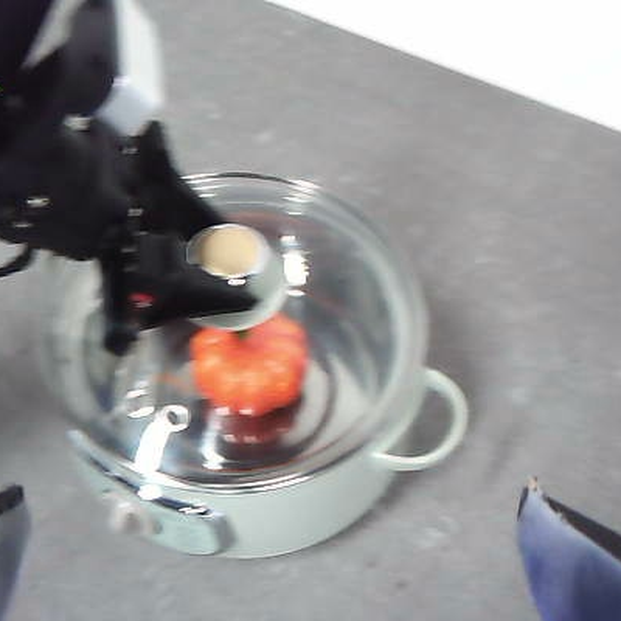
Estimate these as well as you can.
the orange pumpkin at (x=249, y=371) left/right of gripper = left
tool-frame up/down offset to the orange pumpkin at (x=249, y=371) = down by 9.3 centimetres
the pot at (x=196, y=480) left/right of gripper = left
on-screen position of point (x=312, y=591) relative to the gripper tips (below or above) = below
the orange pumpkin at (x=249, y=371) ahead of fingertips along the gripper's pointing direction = 31.0 centimetres
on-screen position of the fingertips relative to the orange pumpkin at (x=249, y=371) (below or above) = below
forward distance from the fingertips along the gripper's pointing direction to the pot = 22.2 centimetres
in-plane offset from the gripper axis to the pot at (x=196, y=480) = left by 4.3 centimetres / down by 12.4 centimetres
